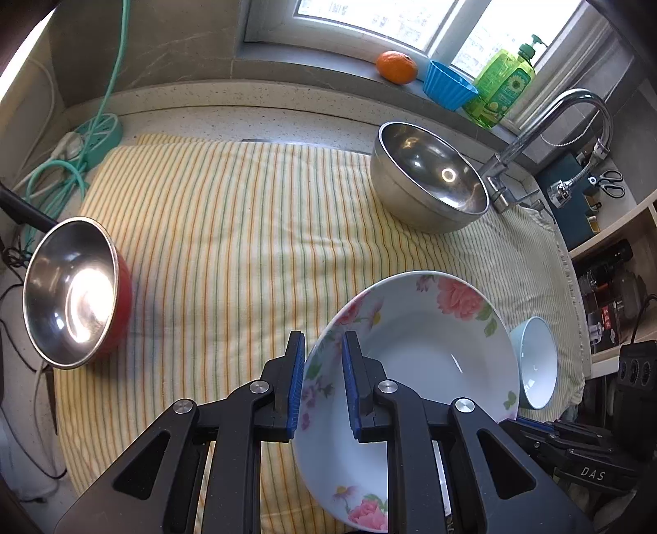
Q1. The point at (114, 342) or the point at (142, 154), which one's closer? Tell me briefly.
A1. the point at (114, 342)

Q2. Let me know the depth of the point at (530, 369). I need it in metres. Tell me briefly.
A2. 0.222 meters, roughly.

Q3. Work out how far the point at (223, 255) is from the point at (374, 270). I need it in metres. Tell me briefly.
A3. I'd say 0.138 meters.

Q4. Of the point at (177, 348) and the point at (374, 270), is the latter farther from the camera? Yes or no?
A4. yes

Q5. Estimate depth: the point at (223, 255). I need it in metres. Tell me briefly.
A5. I'd say 0.204 meters.

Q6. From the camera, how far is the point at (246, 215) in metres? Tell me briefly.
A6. The camera is 0.226 meters from the point at (246, 215).

